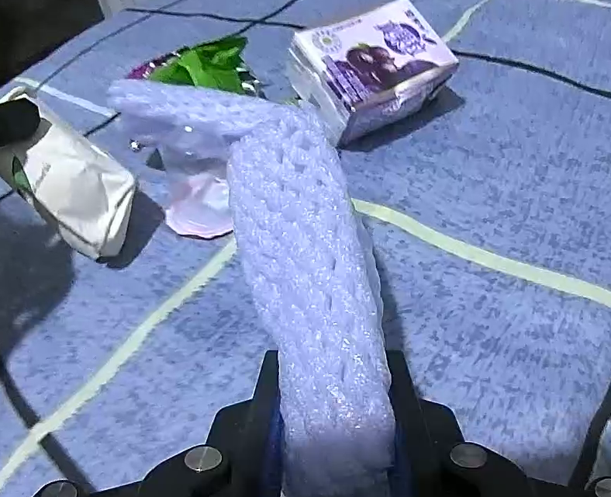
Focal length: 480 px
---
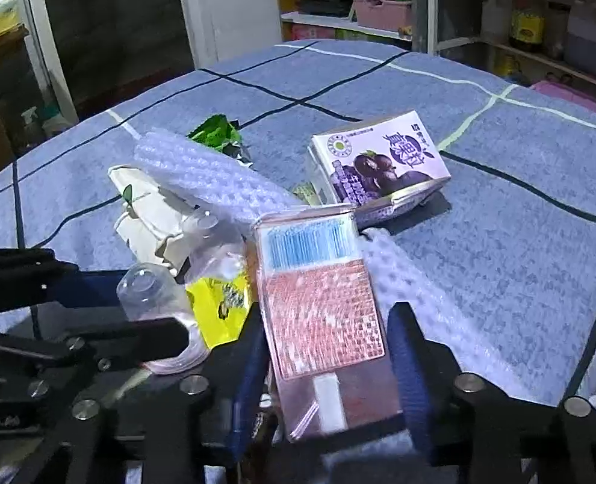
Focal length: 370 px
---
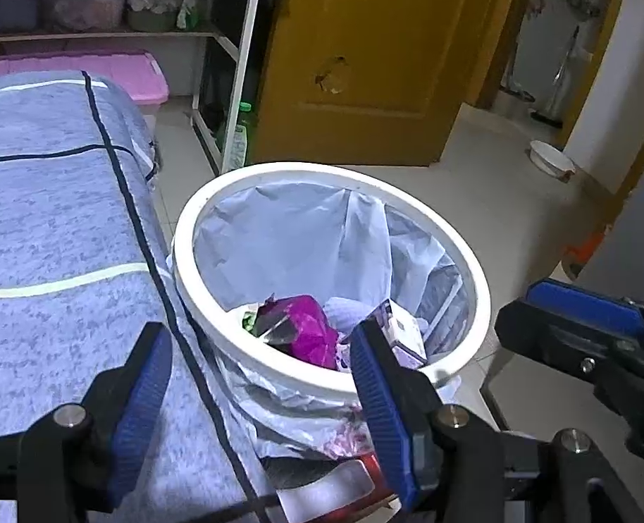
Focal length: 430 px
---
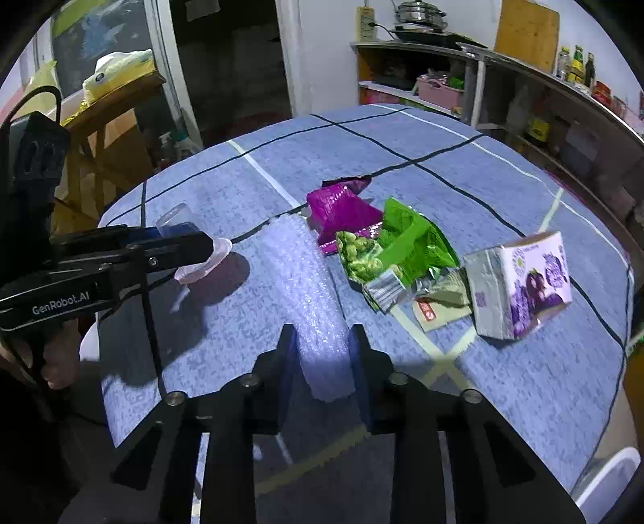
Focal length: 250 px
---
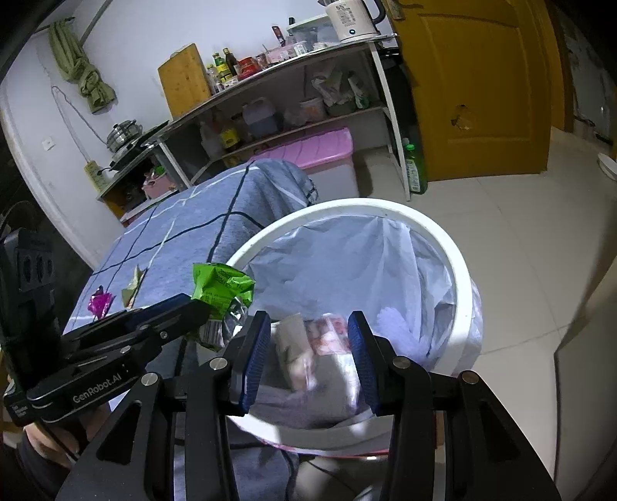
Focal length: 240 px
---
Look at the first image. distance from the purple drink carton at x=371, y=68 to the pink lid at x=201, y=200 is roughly 10.3 cm
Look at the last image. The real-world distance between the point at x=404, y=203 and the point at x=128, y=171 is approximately 144.9 cm.
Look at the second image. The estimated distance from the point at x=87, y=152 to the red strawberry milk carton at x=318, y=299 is 37.0 cm.
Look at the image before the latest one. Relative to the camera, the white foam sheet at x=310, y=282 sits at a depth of 12.6 cm.
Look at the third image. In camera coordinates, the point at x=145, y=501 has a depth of 15.5 cm.
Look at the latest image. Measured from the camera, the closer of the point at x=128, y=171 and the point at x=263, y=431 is the point at x=263, y=431.
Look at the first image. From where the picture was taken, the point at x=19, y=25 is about 253.0 cm away.
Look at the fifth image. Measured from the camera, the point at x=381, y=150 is 126.4 cm away.
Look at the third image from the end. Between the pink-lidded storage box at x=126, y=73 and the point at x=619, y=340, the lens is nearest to the point at x=619, y=340.
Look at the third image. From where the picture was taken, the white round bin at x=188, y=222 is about 29.7 cm away.
